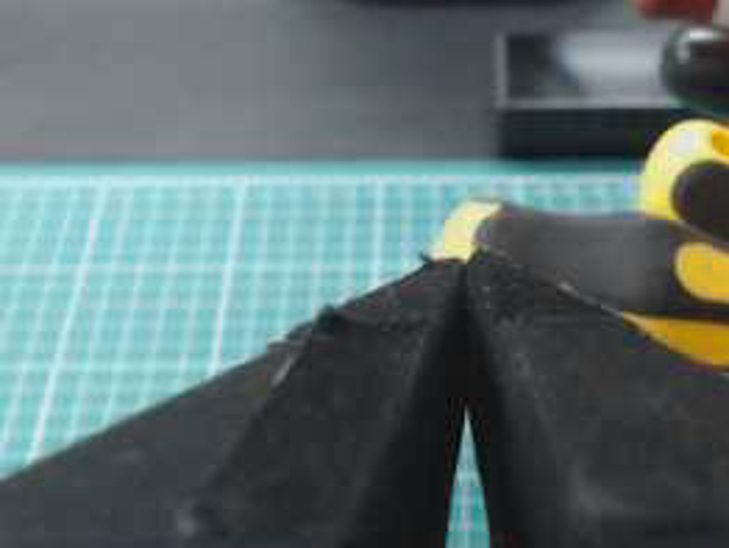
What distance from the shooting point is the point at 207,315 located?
0.58 metres

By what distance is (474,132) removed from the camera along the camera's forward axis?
0.65 m

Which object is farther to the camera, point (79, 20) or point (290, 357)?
point (79, 20)

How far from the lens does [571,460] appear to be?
94 mm

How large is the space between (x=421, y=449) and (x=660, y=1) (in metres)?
0.29

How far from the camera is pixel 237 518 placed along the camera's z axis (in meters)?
0.09

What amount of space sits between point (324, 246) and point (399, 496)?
48.7 cm

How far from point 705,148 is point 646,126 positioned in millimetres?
295

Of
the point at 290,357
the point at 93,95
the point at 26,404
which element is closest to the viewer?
the point at 290,357

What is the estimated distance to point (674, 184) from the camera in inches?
12.97

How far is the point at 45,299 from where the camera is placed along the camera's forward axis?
590 mm

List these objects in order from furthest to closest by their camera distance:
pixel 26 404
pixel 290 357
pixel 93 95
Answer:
pixel 93 95, pixel 26 404, pixel 290 357

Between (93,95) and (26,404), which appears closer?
(26,404)

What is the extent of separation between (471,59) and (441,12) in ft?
0.12

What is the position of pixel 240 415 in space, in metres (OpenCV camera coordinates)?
(-0.007, 0.008, 0.106)

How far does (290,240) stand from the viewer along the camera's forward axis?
605 millimetres

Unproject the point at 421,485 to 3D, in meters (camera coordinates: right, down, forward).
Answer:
(0.004, 0.015, 0.128)

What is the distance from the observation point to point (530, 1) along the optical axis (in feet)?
2.32

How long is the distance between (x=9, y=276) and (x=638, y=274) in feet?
1.12

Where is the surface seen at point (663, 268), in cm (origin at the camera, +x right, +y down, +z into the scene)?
(5.0, -0.1, 30.0)

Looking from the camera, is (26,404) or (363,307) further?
(26,404)

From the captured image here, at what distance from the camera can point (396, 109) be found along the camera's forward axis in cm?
65.8
